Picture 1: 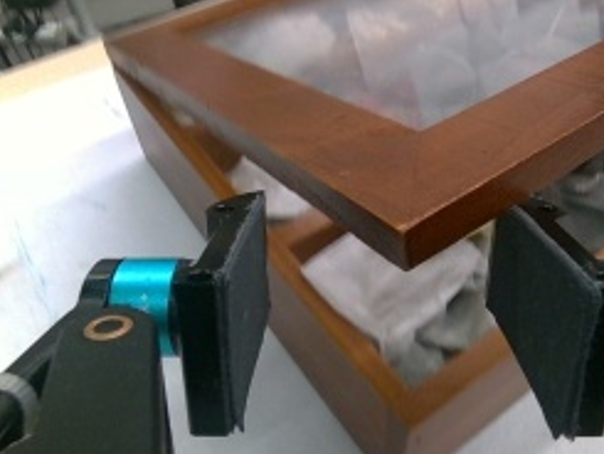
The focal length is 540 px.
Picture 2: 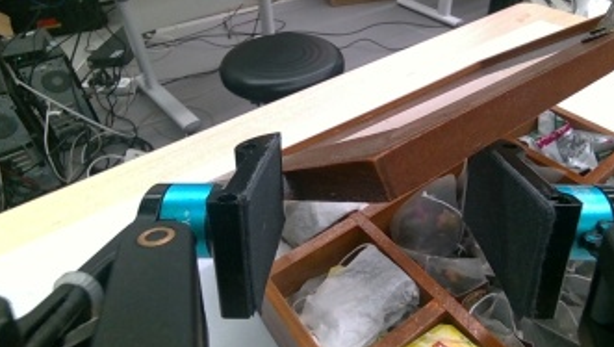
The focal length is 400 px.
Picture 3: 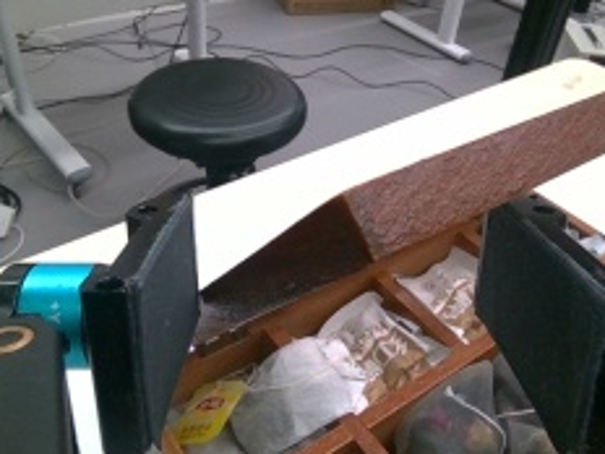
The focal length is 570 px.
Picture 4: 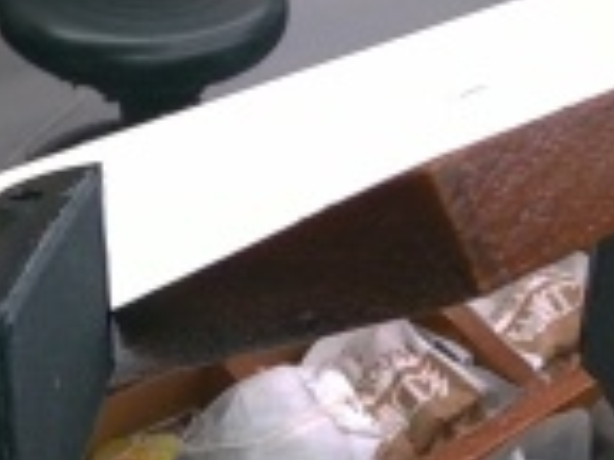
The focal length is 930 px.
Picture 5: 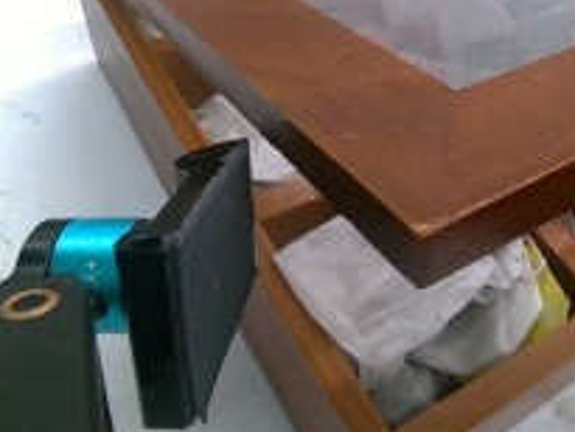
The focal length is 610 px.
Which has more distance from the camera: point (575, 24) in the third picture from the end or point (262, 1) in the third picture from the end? Point (262, 1) in the third picture from the end
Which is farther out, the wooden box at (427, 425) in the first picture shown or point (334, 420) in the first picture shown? Point (334, 420) in the first picture shown
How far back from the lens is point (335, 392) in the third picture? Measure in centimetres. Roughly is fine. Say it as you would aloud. Twenty-three centimetres
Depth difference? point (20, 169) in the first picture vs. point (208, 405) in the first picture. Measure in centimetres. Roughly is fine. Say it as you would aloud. Nineteen centimetres
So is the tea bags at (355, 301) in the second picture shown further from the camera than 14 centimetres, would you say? Yes
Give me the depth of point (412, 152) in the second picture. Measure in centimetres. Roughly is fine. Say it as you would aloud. Eight centimetres
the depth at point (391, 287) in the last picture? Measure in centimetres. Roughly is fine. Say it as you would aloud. Thirteen centimetres
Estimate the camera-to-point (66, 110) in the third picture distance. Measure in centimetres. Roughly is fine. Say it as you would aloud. One hundred eighty centimetres
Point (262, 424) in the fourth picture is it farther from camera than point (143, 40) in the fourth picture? No
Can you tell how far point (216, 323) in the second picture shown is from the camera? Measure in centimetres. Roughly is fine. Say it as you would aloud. Twenty-four centimetres
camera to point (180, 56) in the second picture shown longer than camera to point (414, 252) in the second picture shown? Yes
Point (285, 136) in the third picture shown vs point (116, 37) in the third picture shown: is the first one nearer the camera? Yes
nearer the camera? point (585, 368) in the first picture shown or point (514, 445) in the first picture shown Point (585, 368) in the first picture shown
